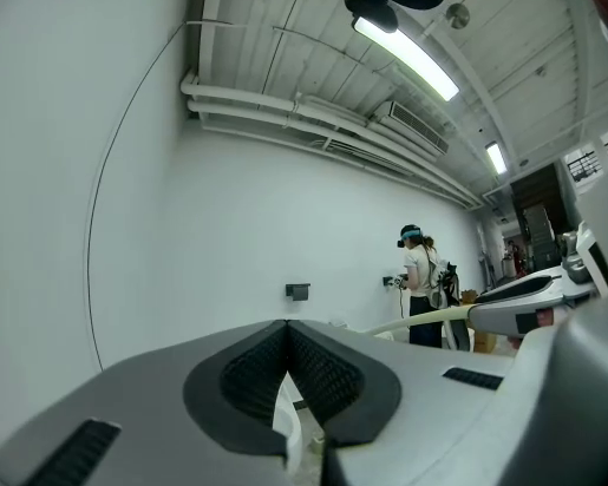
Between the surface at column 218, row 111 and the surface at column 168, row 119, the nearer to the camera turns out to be the surface at column 168, row 119.
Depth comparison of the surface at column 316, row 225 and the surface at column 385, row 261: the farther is the surface at column 385, row 261.
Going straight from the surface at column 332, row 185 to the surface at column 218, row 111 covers 1.34 metres.
